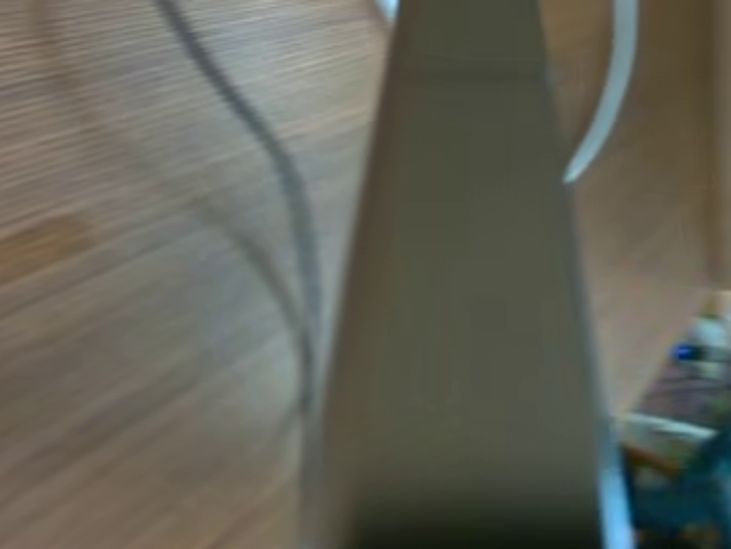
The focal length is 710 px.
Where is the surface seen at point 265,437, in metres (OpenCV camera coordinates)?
(-0.047, 0.079, 0.358)

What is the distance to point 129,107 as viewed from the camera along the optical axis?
11.09 inches

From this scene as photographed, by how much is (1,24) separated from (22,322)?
10.1 centimetres

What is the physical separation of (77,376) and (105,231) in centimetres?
5.6

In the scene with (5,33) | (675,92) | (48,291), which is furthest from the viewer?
(675,92)

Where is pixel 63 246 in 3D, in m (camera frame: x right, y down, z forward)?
(-0.108, -0.011, 0.273)

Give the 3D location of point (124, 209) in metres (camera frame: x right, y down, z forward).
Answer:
(-0.091, -0.026, 0.287)

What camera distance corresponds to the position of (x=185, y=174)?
11.95 inches

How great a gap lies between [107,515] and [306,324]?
119 millimetres

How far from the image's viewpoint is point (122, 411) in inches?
11.82

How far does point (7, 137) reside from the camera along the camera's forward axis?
254 mm

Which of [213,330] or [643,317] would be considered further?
[643,317]

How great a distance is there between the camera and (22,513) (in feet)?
0.92

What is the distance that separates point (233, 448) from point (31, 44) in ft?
0.62

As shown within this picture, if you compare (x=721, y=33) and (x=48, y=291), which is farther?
(x=721, y=33)

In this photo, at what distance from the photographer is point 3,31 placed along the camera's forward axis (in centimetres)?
24.7

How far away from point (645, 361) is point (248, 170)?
0.56 metres

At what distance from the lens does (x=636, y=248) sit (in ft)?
2.20

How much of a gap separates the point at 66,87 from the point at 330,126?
0.13 m

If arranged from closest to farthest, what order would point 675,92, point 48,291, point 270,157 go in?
point 48,291 < point 270,157 < point 675,92

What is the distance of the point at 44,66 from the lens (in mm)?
258

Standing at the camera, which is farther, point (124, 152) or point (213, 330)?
point (213, 330)

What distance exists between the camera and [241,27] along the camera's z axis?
0.31 m
